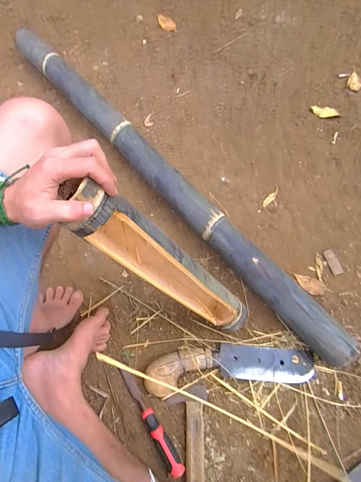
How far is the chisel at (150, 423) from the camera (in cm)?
57.3
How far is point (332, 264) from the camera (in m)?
0.708
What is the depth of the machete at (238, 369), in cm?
59.6
